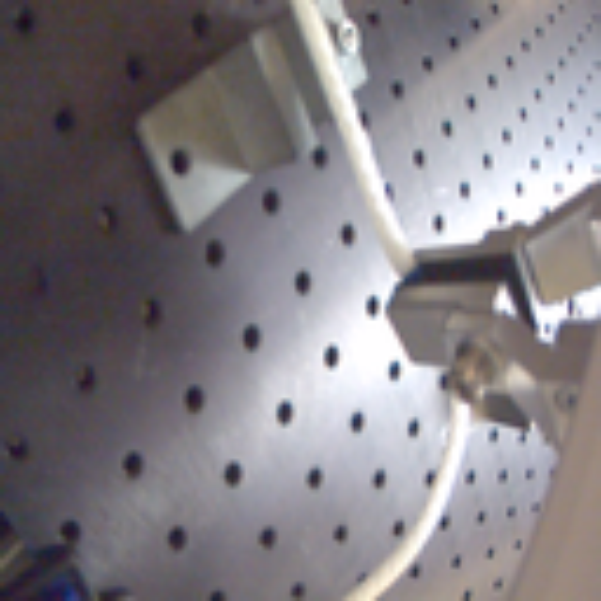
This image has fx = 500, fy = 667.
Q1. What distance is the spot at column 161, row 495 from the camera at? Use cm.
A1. Looks like 14.3 centimeters.

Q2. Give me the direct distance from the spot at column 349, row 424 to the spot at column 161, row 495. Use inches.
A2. It comes to 3.0 inches.

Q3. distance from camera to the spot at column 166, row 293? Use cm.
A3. I'd estimate 14.2 centimeters.

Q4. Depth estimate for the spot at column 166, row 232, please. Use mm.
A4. About 141 millimeters.

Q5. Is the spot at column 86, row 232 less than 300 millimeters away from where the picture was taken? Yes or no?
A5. yes

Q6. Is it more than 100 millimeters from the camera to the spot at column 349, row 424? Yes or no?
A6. yes

